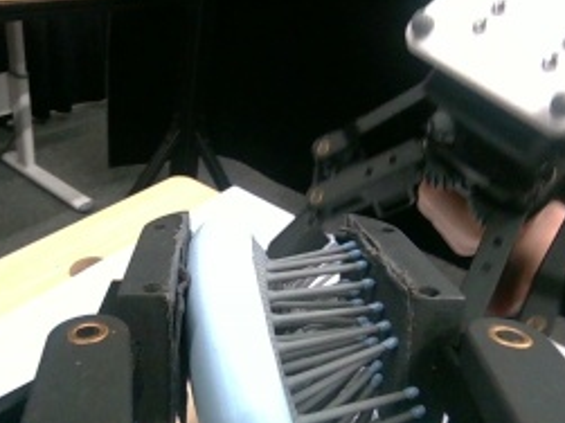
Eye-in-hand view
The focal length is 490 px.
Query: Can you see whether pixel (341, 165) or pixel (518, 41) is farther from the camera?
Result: Pixel (341, 165)
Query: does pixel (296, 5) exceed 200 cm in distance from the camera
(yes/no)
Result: No
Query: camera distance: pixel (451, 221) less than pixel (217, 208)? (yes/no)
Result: Yes
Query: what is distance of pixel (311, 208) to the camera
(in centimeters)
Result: ~20.3 cm
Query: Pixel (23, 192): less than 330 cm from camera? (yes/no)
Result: Yes
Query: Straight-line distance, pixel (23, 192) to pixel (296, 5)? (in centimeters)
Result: ~113.8 cm
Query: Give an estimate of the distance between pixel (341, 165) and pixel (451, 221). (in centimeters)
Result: ~5.6 cm
